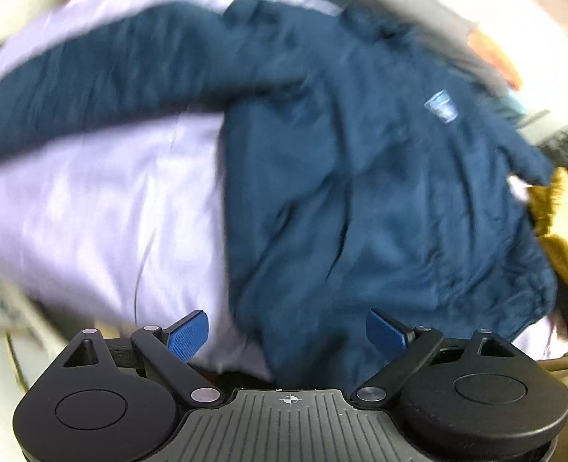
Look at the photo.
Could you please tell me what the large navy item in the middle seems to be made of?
It seems to be made of fabric.
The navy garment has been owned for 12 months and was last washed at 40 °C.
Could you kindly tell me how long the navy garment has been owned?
The navy garment has been owned for 12 months.
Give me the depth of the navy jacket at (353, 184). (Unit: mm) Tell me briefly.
I'd estimate 287 mm.
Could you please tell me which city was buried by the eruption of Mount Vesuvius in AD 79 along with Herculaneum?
Pompeii was buried along with Herculaneum.
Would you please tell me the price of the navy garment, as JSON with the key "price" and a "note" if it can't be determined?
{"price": null, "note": "The price can't be told from the photo."}
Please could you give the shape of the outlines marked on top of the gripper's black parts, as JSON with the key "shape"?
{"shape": "round"}
